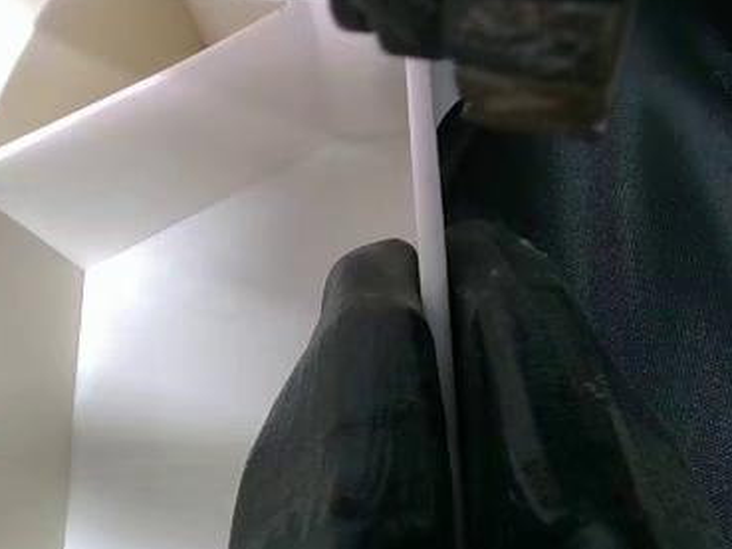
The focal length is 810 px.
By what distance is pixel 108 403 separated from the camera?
143mm

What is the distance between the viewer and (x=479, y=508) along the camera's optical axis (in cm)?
6.3

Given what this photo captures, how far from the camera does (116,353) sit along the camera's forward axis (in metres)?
0.146

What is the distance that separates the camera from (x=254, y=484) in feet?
0.210

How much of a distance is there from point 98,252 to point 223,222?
0.024 m

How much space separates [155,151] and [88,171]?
12mm

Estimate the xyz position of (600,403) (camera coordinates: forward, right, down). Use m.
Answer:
(0.062, 0.018, 0.010)

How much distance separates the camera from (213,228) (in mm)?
150

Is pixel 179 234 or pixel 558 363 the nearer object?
pixel 558 363

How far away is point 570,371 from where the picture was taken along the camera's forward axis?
0.065m

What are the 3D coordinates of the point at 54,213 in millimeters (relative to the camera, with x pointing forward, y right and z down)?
(141, -55, -11)

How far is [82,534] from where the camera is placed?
0.135 m

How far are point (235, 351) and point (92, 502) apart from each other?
0.034 metres

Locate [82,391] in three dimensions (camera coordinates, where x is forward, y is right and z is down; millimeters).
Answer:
(145, -50, 21)

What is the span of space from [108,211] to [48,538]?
0.055 m

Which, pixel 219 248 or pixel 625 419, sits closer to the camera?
pixel 625 419

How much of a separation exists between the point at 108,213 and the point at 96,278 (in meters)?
0.014

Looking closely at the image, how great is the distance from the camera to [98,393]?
5.66 inches

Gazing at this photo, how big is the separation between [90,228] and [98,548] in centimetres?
5.4

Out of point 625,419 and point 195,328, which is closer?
point 625,419

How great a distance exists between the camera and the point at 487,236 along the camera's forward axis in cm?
8.3
